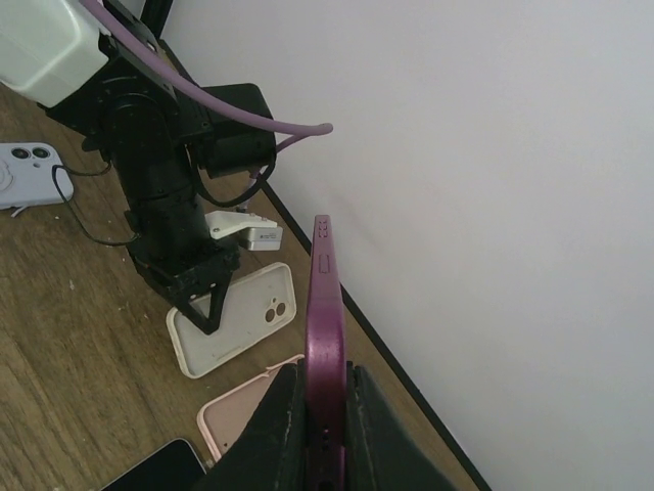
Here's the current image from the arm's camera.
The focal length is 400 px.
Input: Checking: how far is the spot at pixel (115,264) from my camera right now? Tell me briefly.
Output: Around 41.7 centimeters.
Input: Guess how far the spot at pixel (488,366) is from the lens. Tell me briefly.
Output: The spot at pixel (488,366) sits about 51.8 centimeters away.
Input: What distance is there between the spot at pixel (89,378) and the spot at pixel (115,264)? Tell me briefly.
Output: 12.1 centimeters
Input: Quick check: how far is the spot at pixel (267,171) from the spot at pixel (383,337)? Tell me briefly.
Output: roughly 35.9 centimeters
